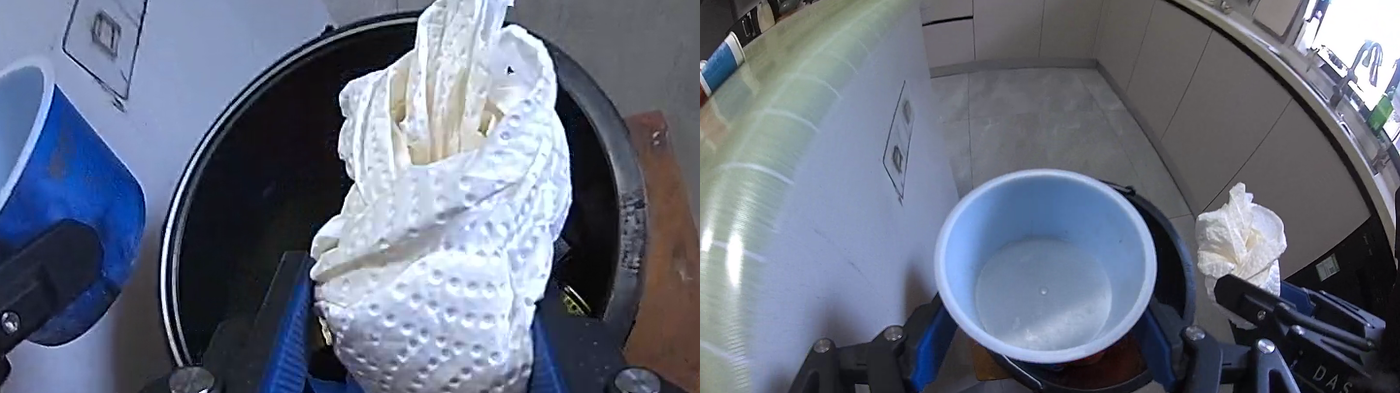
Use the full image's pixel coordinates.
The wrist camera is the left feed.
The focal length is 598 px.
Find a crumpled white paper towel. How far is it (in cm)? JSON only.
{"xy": [453, 213], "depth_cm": 10.1}
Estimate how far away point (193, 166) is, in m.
0.31
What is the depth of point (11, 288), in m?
0.11
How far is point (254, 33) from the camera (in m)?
0.68
